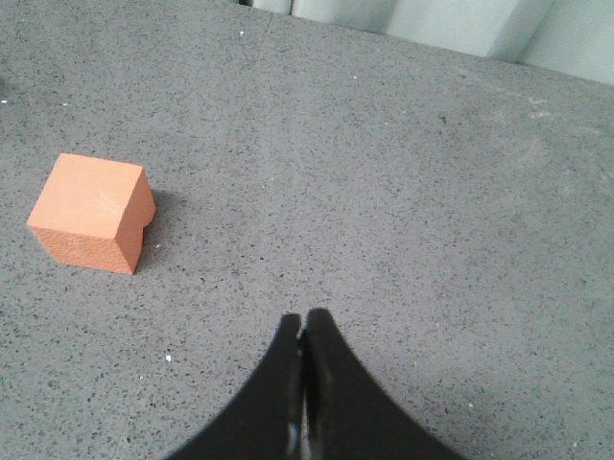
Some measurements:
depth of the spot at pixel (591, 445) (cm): 34
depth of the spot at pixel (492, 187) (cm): 45
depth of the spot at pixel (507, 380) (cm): 36
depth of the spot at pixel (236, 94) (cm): 48
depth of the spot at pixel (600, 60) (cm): 54
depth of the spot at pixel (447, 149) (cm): 47
